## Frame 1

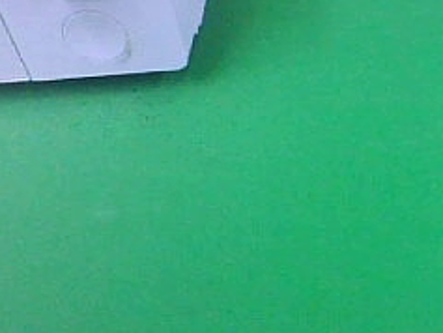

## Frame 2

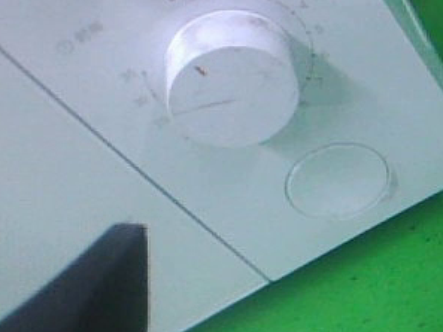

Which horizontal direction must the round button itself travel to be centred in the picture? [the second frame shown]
left
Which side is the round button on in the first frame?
left
